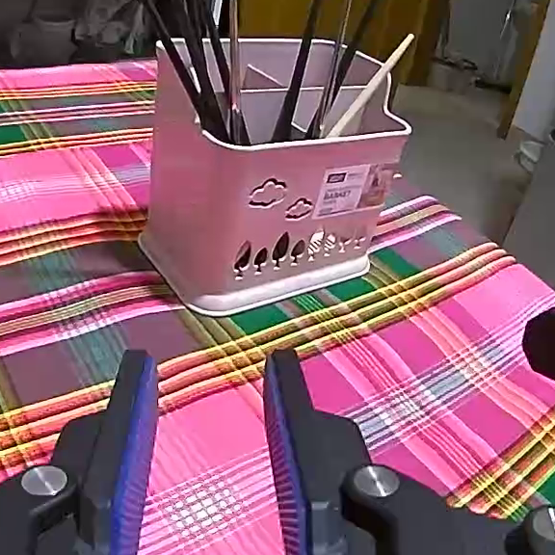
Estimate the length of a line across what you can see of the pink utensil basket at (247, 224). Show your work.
Physical size: about 18.4 cm
Edges: (262, 305), (289, 38)
Apparent size = sqrt((289 - 262)^2 + (305 - 38)^2) = 268 px
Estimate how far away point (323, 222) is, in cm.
36.6
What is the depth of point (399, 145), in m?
0.368
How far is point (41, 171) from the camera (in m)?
0.462
